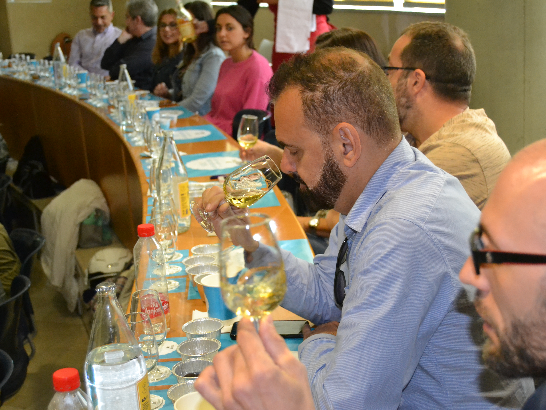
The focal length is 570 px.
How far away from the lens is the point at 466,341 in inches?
48.0

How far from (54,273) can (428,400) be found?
3.09 metres

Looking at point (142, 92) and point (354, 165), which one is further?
point (142, 92)

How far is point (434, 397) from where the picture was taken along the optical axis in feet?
4.09

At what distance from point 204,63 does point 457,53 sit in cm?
304

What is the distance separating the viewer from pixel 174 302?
166 cm

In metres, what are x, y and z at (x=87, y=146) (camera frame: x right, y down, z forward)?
(-1.48, -0.47, 4.60)

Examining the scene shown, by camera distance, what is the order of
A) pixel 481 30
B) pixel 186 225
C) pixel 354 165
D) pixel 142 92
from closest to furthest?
pixel 354 165 < pixel 186 225 < pixel 481 30 < pixel 142 92

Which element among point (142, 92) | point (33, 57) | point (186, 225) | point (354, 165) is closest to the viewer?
point (354, 165)

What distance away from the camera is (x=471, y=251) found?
0.91 m

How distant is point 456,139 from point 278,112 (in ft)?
3.24

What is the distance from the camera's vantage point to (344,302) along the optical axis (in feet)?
3.91

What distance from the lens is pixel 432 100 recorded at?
2.43 metres

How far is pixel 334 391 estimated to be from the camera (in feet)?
3.50

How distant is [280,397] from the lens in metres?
0.78

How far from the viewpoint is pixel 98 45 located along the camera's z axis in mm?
7334

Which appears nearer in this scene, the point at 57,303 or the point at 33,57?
the point at 57,303

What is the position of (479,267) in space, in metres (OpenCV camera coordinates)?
(0.33, 0.10, 0.90)

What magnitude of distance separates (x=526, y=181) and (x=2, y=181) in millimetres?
3694

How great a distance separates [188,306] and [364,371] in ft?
2.32

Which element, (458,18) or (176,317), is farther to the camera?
(458,18)

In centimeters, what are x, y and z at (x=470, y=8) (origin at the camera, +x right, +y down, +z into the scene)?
(134, -134, 387)

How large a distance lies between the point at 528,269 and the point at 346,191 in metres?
0.66
